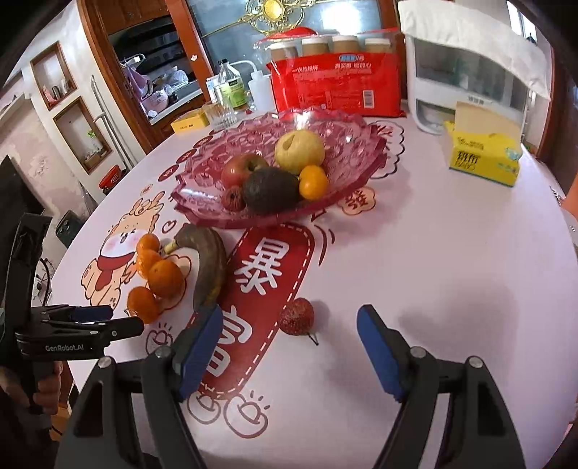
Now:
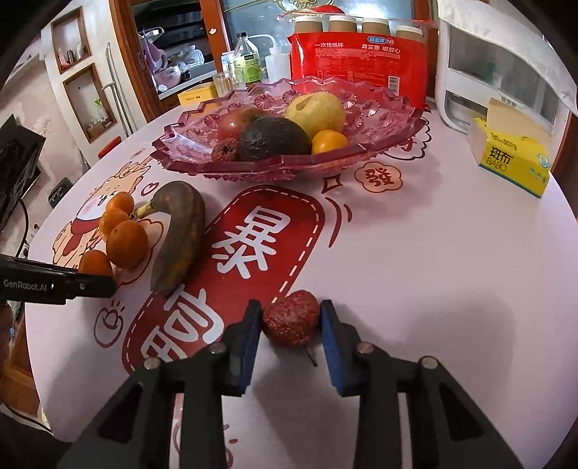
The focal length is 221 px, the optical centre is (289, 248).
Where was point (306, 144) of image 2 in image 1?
[294, 187]
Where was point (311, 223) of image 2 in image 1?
[304, 248]
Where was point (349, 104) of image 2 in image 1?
[328, 132]
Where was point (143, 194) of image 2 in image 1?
[164, 231]
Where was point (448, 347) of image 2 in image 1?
[411, 329]
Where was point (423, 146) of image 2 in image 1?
[396, 160]
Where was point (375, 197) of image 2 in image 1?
[353, 219]
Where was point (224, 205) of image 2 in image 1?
[237, 239]
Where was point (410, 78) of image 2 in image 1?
[382, 90]
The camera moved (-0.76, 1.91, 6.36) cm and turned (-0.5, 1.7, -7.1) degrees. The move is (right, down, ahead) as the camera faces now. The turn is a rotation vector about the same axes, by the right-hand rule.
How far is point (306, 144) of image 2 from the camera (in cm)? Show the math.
In image 1: (294, 187)
Lens distortion: too large to triangulate
Depth by eye ≈ 17.1 cm
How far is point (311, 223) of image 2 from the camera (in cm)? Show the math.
In image 1: (304, 248)
Lens distortion: small
Corrected for the turn = (304, 248) rotated by (0.5, -1.7, 7.1) degrees = (297, 248)
Parallax in y = 248 - 223 = 25 px
Pixels from centre = 248 - 248 = 0 px
Depth = (focal length * move down - pixels from centre * move ahead) / parallax = (221 * 1.91 - 0 * 6.36) / 25 = (422.11 - 0) / 25 = 422.11 / 25 = 16.9 cm
